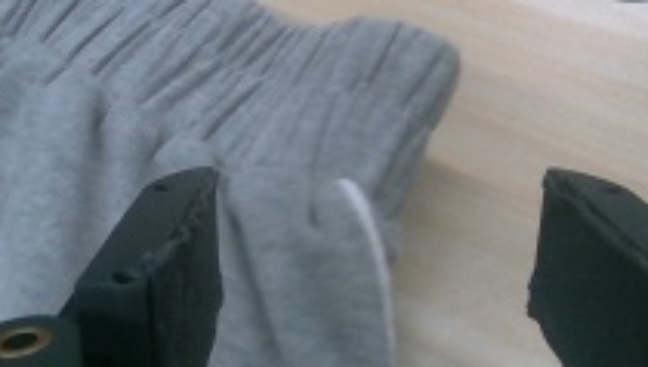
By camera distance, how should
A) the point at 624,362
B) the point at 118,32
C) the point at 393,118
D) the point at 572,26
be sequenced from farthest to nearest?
the point at 572,26 > the point at 118,32 > the point at 393,118 > the point at 624,362

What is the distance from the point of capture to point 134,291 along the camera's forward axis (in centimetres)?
6.8

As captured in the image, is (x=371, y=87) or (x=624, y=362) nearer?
(x=624, y=362)

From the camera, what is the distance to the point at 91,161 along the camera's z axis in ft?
0.538

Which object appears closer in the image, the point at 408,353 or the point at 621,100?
the point at 408,353

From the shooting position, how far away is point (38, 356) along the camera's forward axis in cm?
6.2

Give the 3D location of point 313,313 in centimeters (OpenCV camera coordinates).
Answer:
(-0.2, 2.3, 12.1)

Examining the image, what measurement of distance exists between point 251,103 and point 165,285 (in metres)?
0.100

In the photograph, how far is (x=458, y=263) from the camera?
0.561 feet

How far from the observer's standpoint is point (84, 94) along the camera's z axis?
0.170m

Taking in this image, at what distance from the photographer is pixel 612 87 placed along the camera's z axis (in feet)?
0.624

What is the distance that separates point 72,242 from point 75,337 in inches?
3.73

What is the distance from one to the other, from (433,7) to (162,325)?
6.65 inches

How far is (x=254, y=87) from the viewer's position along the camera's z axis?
169 mm

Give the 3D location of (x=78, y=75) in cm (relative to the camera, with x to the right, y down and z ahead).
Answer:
(-6.4, -2.8, 17.5)

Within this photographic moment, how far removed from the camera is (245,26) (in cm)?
17.6

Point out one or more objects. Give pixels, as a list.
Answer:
- white label (374, 245)
